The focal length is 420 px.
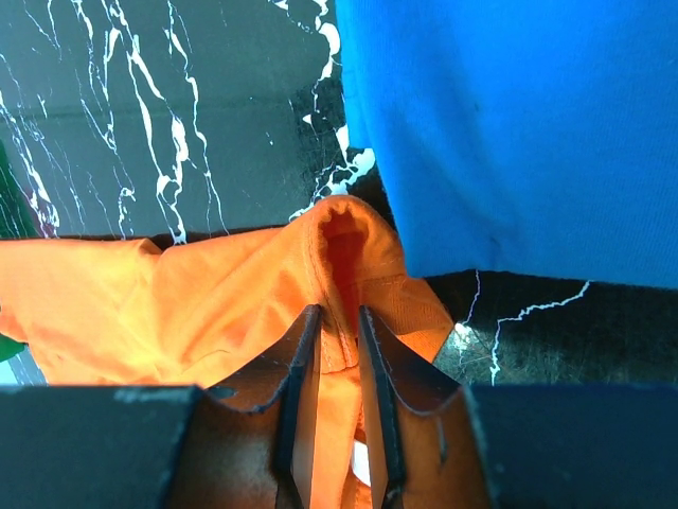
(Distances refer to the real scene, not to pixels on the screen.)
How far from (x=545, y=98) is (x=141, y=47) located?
0.190 meters

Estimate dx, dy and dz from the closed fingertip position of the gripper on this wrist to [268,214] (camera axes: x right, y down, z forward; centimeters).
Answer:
(-3.1, -3.9, 3.4)

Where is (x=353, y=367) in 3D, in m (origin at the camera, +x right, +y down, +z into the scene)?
(0.004, 0.043, 0.165)

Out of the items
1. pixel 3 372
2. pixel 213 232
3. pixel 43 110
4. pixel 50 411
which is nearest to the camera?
pixel 50 411

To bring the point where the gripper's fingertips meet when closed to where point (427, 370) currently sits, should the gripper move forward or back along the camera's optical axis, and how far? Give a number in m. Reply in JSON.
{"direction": "back", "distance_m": 0.063}

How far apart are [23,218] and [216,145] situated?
0.329 m

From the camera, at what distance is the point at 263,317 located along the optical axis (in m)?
0.176

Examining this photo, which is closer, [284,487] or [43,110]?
[284,487]

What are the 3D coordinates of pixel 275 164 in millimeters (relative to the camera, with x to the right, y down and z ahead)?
(-28, -39, 170)

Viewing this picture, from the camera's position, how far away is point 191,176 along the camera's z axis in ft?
0.685

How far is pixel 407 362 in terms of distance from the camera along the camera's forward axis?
0.300ft

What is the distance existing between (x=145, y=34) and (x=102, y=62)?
49mm

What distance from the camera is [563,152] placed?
9.1 cm

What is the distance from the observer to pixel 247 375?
0.083 m

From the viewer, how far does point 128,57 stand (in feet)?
0.678

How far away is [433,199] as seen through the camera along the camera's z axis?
0.359 feet

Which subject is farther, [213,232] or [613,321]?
[213,232]

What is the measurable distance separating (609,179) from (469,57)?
41 mm

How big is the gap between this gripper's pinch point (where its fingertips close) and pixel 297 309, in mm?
21

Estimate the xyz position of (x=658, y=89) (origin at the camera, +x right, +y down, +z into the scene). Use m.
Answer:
(0.060, -0.032, 0.078)

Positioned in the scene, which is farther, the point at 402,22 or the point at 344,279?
the point at 344,279

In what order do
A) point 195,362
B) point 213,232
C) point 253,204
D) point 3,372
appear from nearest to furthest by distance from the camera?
point 253,204
point 213,232
point 195,362
point 3,372

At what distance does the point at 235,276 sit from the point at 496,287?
112 mm

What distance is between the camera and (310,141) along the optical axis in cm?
15.5

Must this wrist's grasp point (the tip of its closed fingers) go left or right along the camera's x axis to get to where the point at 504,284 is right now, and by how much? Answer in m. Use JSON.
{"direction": "right", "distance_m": 0.052}

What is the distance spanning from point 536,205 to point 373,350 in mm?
52

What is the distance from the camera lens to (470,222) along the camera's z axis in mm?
110
